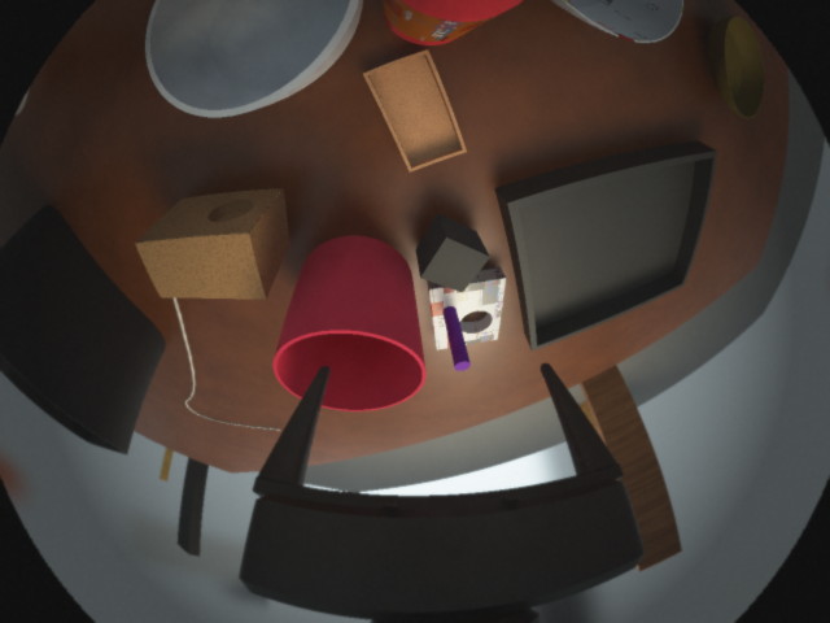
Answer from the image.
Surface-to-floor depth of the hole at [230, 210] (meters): 0.008 m
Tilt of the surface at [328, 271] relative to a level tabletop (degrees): 90 degrees
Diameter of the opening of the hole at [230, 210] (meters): 0.031 m
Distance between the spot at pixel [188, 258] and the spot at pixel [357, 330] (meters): 0.110 m
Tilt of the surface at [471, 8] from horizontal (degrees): 64 degrees
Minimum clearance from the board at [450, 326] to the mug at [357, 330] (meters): 0.011 m
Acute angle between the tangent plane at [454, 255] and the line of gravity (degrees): 90 degrees
